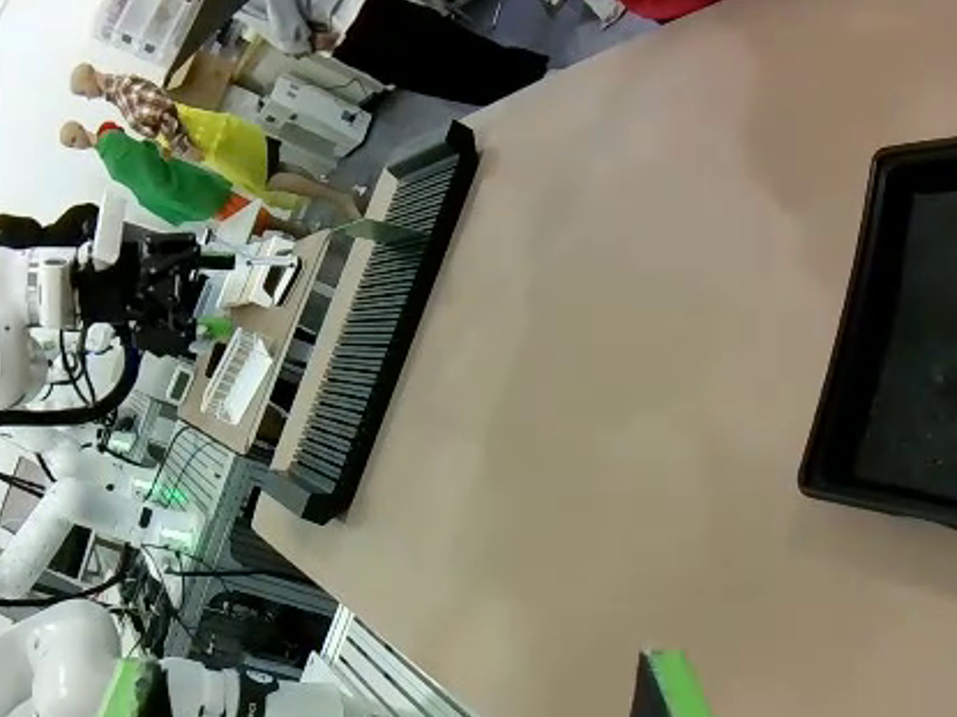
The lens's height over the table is 34.8 centimeters.
